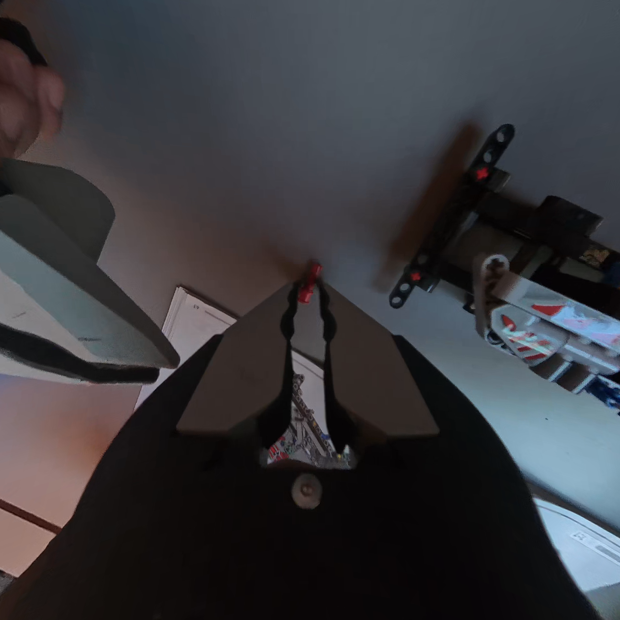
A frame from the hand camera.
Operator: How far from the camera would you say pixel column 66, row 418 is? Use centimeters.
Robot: Approx. 22.5 centimeters
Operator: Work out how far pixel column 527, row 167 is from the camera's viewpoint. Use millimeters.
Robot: Approx. 120 millimeters
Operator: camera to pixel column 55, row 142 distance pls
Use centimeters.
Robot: Approx. 14.5 centimeters
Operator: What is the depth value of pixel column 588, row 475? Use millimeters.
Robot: Approx. 173 millimeters
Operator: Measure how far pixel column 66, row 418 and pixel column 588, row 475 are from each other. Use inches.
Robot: Approx. 15.7 inches
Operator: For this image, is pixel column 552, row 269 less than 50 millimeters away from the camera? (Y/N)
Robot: N
